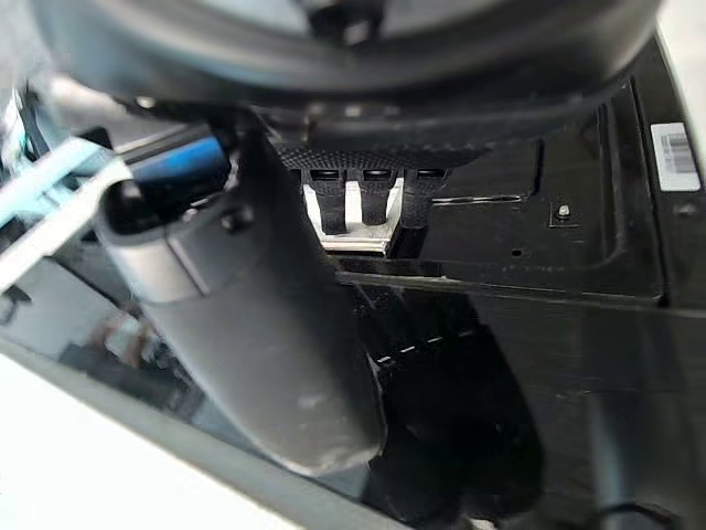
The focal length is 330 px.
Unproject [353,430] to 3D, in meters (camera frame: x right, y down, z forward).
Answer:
(-0.001, 0.038, 0.079)

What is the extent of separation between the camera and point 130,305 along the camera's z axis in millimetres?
182

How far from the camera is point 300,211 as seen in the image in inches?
2.61

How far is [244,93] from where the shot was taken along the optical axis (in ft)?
0.158

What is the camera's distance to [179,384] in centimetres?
13.9

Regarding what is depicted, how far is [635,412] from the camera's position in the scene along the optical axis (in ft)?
0.305

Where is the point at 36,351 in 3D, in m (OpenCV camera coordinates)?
(-0.195, 0.049, 0.199)

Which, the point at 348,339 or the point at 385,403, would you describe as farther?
the point at 385,403

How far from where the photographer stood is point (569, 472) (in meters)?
0.091

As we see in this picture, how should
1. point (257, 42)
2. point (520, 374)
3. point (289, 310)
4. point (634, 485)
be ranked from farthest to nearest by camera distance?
point (520, 374) > point (634, 485) > point (289, 310) > point (257, 42)

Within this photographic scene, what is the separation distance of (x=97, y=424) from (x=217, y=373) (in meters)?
0.145

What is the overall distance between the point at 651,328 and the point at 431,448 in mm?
79

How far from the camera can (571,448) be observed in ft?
0.306

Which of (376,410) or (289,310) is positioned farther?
(376,410)

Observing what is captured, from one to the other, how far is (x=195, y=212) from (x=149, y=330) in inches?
5.50

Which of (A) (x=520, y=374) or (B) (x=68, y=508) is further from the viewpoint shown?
(B) (x=68, y=508)

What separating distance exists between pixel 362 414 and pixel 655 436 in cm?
8.1

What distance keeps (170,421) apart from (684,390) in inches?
7.00

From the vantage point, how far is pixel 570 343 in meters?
0.109

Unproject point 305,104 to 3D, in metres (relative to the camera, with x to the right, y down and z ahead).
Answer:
(-0.008, -0.024, 0.049)

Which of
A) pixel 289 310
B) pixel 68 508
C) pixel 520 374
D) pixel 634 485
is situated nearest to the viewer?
pixel 289 310

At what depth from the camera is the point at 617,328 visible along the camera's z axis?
107 millimetres

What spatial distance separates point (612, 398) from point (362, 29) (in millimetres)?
114
